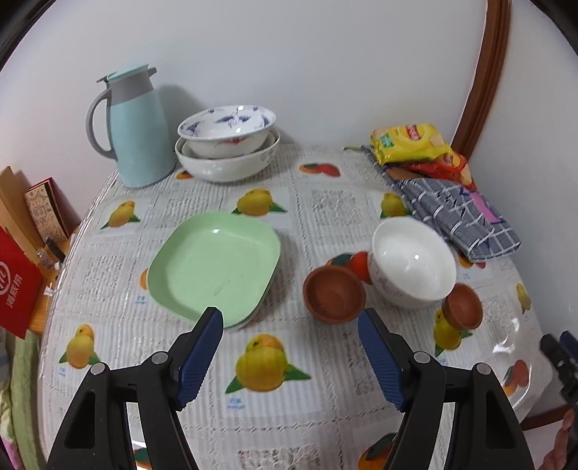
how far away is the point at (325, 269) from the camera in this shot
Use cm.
26.1
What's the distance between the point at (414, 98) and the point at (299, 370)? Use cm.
64.8
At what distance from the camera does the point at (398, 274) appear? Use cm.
29.4
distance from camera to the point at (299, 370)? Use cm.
20.7
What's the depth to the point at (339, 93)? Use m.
0.457
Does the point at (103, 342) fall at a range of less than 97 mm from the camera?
no
